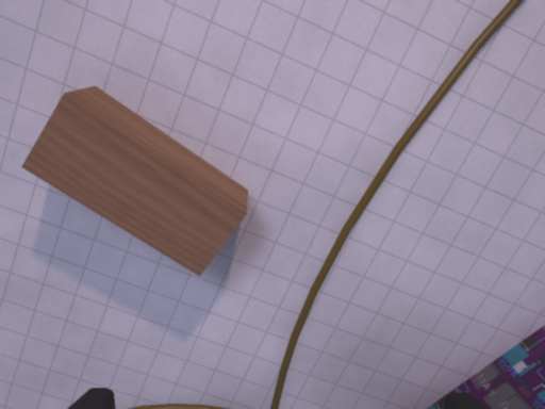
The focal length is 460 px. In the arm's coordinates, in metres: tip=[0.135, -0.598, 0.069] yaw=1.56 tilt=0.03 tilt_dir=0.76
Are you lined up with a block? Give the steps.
Block: at (137, 178)
Where the gripper would land: (269, 244)
Gap right in the picture ≈ -0.049 m
Gap up in the picture ≈ 0.039 m
Picture right, in the arm's axes = (cos(yaw), sin(yaw)) = (cos(1.56), sin(1.56)) = (0.011, 1.000)
Picture up, in the arm's axes = (-sin(yaw), cos(yaw)) = (-1.000, 0.011)
Move = gap right × picture right + gap up × picture up = -0.049 × (0.011, 1.000) + 0.039 × (-1.000, 0.011) = (-0.040, -0.049) m
Goal = tip + move = (0.135, -0.598) + (-0.040, -0.049) = (0.095, -0.647) m
Distance to move = √((-0.040)² + (-0.049)²) = 0.063 m
Lined up (within 0.02 m)? 0.063 ≥ 0.02, so no
